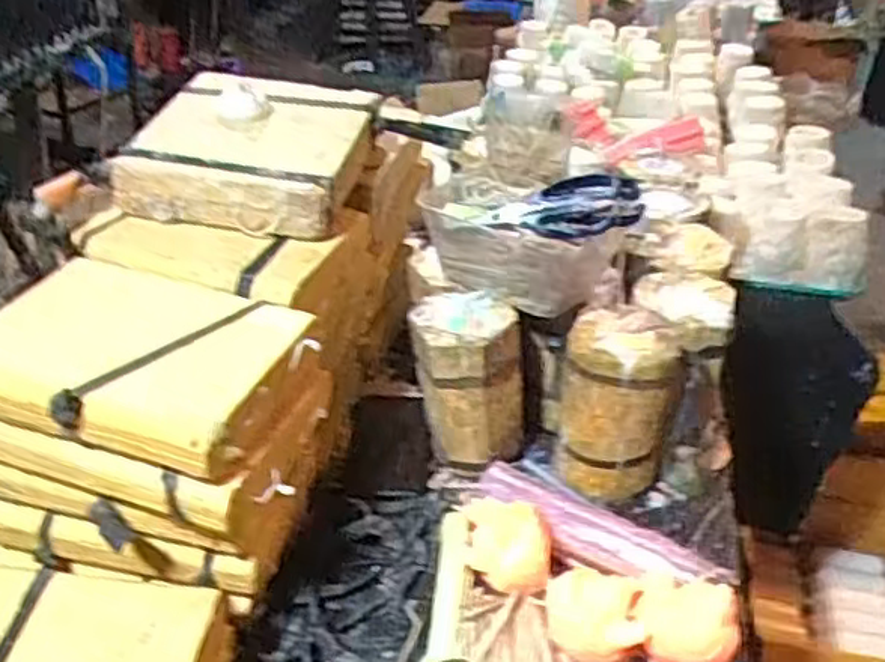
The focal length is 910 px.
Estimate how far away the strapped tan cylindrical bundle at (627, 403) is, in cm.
81.0
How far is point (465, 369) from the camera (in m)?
0.79
